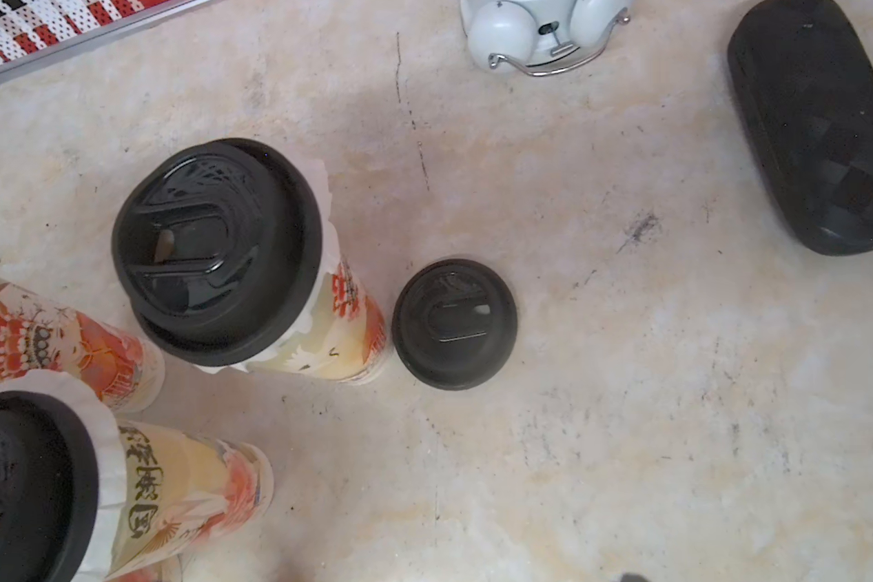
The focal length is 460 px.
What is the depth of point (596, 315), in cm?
31.7
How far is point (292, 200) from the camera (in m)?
0.183
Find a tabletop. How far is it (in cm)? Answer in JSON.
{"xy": [652, 417], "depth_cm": 29.7}
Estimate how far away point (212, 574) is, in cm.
35.4
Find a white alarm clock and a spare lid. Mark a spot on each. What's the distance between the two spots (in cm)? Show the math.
White alarm clock: at (546, 1), depth: about 31.8 cm
Spare lid: at (453, 324), depth: about 32.5 cm
Offset in the image plane: about 21.6 cm
Depth offset = 32.5 - 31.8 = 0.7 cm
Total distance = sqrt(offset in the image plane^2 + depth offset^2) = sqrt(21.6^2 + 0.7^2) = 21.6 cm
